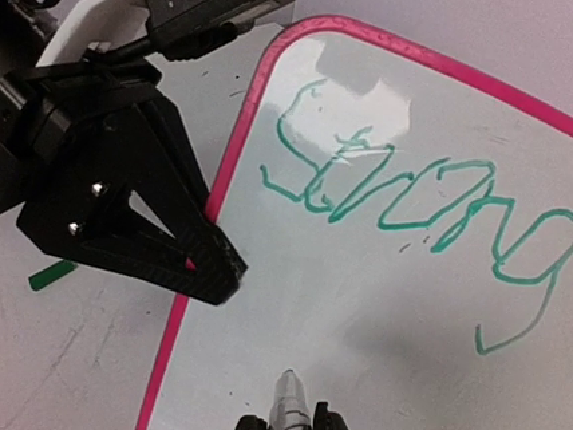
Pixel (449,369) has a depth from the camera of 16 centimeters.
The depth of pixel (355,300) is 17 centimeters.
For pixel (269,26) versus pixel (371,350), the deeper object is pixel (269,26).
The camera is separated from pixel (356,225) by 16 centimeters.
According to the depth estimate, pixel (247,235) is 17 centimeters from the camera.
